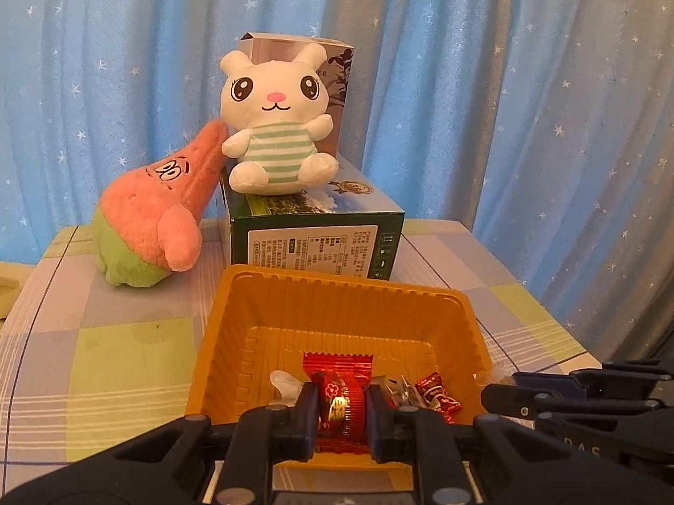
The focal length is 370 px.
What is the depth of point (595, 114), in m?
0.594
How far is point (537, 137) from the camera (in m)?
0.692
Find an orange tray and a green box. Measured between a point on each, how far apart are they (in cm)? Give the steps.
Orange tray: at (270, 316), depth ≈ 40.6 cm
Green box: at (341, 227), depth ≈ 41.1 cm
Gap across the image ≈ 12.8 cm
Depth gap = 41.1 − 40.6 = 0.5 cm
Straight-line distance = √(gap across the image² + depth gap²) = √(12.8² + 0.5²) = 12.8 cm
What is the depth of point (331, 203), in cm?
41.3
